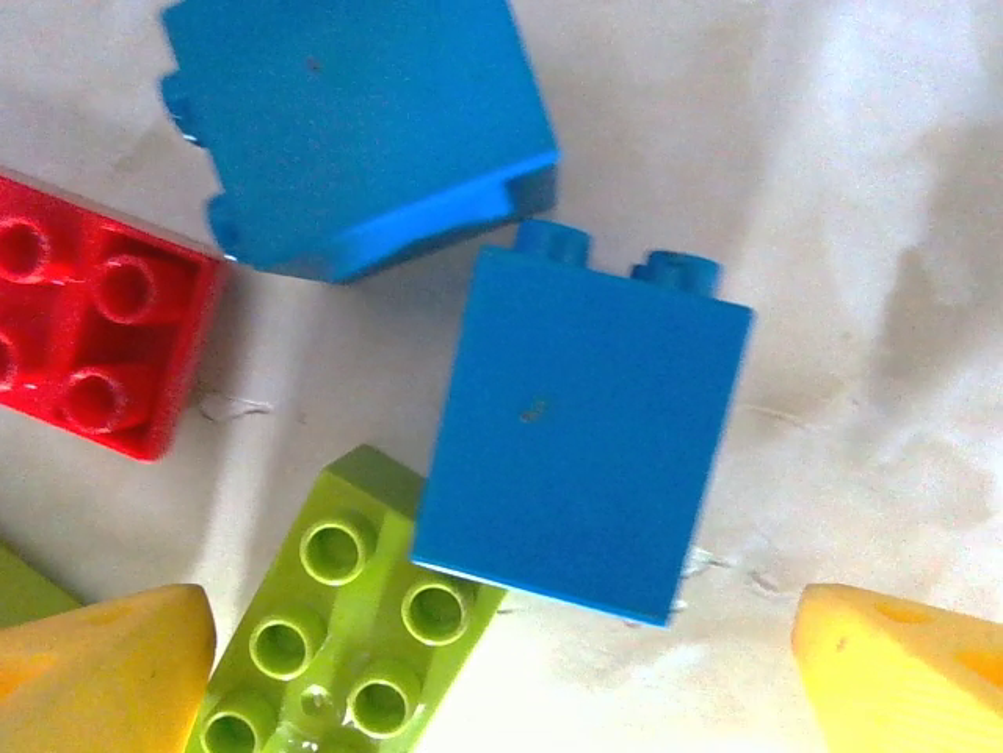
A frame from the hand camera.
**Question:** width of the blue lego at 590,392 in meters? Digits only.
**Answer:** 0.031

